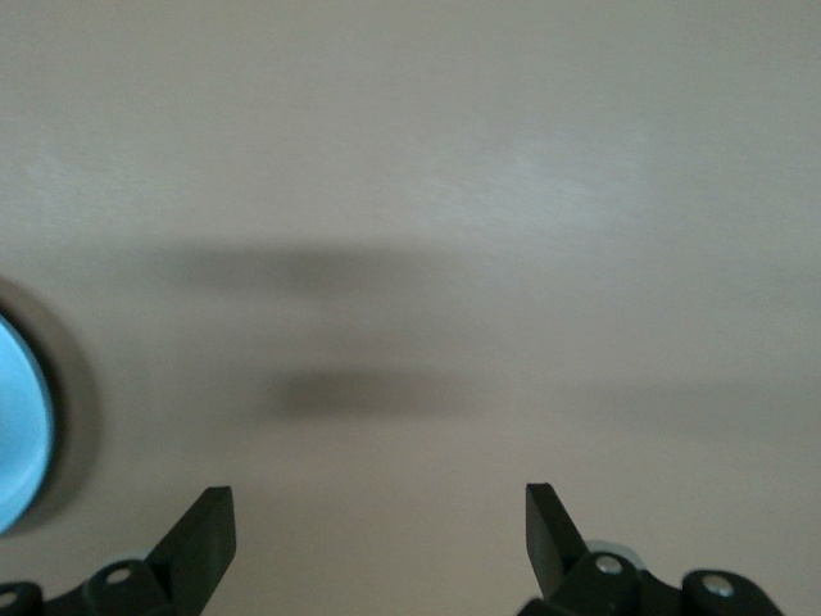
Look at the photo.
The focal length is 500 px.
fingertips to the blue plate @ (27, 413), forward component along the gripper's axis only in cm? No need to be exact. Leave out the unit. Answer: 17
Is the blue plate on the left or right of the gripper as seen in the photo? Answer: left
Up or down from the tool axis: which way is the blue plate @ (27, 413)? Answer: down
